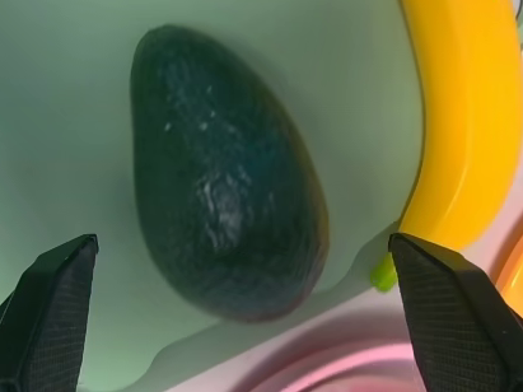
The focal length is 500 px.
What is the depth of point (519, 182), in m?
0.236
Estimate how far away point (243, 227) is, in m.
0.143
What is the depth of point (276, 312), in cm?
16.1
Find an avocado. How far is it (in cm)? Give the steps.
Position in the image: (223, 223)
Edge pixels: (169, 24), (267, 319)
Size in pixels = √((267 - 169)² + (319 - 24)²) = 311 px
Physical size ≈ 9.6 cm
Depth = focal length × physical size / size in pixels = 500 × 9.6 / 311 = 15.4 cm
